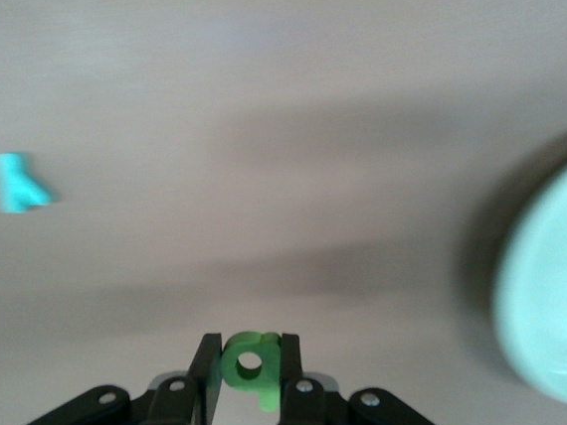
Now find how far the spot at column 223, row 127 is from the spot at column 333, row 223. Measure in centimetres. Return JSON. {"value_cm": 8.7}
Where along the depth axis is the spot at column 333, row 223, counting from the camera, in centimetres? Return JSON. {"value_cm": 23.6}
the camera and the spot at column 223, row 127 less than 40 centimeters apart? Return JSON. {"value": true}
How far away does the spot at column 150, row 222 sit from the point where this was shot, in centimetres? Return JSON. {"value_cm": 23.2}
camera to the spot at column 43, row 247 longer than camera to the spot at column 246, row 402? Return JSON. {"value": false}
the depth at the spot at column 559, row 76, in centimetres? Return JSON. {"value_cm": 21.4}
